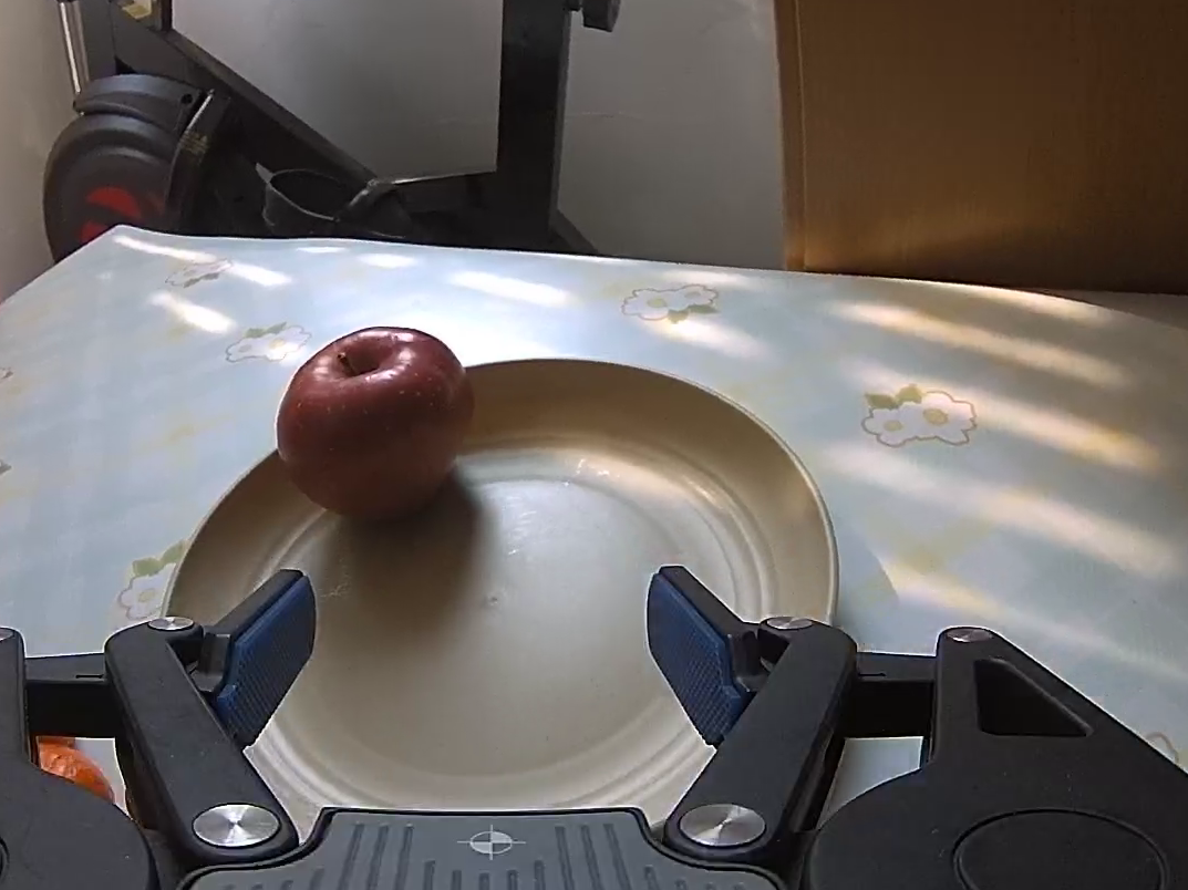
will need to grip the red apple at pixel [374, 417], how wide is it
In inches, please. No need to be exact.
The width of the red apple at pixel [374, 417] is 2 in.
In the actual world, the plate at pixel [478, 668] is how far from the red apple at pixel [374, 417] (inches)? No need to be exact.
distance from the plate at pixel [478, 668] to the red apple at pixel [374, 417] is roughly 3 in
